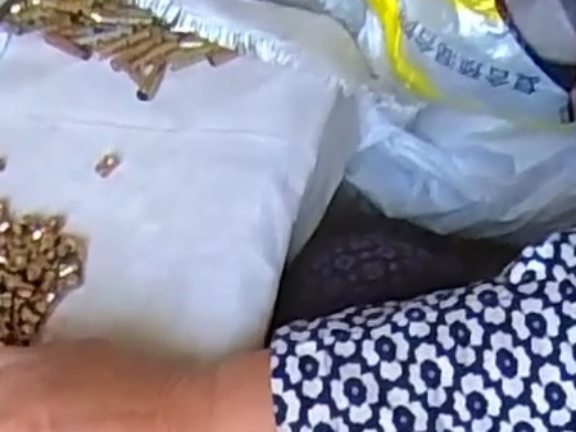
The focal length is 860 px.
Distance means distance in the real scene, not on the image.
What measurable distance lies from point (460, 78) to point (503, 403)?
0.924 feet

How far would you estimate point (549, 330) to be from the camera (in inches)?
14.01

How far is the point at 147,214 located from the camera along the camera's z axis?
495mm

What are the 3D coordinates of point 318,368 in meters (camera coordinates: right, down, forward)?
(0.013, 0.063, 0.369)

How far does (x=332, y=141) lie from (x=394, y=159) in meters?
0.122

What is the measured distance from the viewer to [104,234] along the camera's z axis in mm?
495

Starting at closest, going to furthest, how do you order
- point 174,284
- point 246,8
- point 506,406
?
point 506,406 → point 174,284 → point 246,8

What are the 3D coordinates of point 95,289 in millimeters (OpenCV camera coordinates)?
(-101, 38, 471)

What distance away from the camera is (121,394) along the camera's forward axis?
37.0cm

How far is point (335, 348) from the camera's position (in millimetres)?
375

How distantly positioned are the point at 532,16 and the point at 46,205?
31.5 centimetres

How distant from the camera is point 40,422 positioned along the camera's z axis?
0.355m

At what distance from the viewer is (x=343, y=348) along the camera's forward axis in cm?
37.4

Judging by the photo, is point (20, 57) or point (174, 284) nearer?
point (174, 284)

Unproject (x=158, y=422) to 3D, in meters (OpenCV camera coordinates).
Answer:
(-0.051, 0.082, 0.362)

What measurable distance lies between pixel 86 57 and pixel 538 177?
0.338 m

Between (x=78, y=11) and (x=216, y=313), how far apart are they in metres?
0.271

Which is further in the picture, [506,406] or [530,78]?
[530,78]

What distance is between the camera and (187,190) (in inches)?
19.62

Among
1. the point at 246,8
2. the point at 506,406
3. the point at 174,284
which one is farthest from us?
the point at 246,8

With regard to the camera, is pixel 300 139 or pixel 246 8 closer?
pixel 300 139

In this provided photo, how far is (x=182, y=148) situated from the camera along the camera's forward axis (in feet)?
1.713

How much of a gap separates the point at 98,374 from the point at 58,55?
11.12 inches
